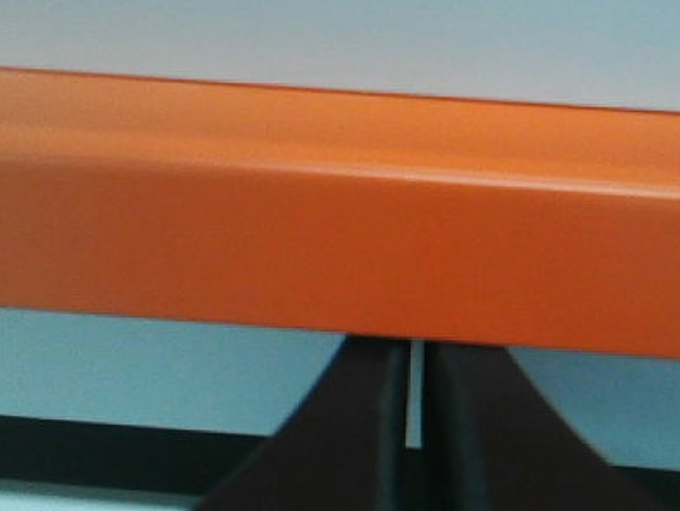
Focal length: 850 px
If I'm the end effector, what's the offset to the orange bar from my fingertips?
a: left 2.8 cm, up 2.8 cm and back 1.9 cm
b: right 2.8 cm, down 2.8 cm and back 1.9 cm
c: left 2.8 cm, down 2.8 cm and back 1.9 cm
d: right 2.8 cm, up 2.8 cm and back 1.9 cm
d
